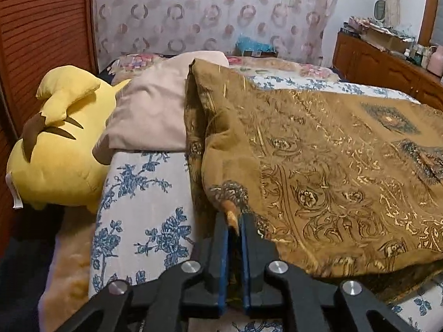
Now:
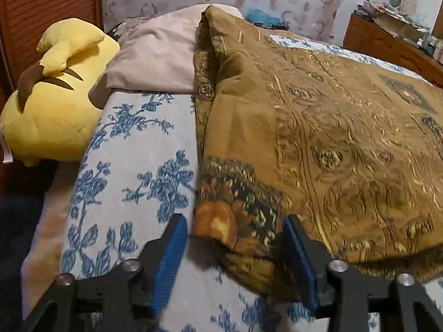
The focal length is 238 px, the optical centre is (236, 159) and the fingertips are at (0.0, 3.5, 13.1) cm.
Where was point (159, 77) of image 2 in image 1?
[155, 137]
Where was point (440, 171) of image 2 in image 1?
[419, 194]
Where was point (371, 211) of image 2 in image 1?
[347, 239]
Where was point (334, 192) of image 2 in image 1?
[311, 226]
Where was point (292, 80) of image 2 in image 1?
[273, 131]
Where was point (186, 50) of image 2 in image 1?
[177, 107]
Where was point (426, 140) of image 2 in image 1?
[404, 168]
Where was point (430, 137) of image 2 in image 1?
[409, 163]
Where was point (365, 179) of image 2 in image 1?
[339, 216]
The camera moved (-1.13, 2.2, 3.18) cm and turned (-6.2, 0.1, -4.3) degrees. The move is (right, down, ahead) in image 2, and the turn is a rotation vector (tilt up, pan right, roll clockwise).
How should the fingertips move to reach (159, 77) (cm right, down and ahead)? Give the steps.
In image 1: (155, 137)
Lens distortion: too large to triangulate
Depth by eye ≈ 21.0 cm
Right of the camera ≈ -7.3 cm
Down from the camera ≈ -7.8 cm
Offset = (right, down, depth) - fingertips = (-7.3, -7.8, 21.0) - (0.0, 3.5, 13.1) = (-7.3, -11.3, 7.9) cm
Between the fingers? no
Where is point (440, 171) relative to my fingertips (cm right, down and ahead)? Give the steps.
In image 1: (419, 194)
Lens distortion: too large to triangulate
Depth by eye ≈ 17.4 cm
Right of the camera ≈ 20.7 cm
Down from the camera ≈ 1.2 cm
Offset = (right, down, depth) - fingertips = (20.7, 1.2, 17.4) - (0.0, 3.5, 13.1) = (20.7, -2.3, 4.3) cm
Between the fingers? no
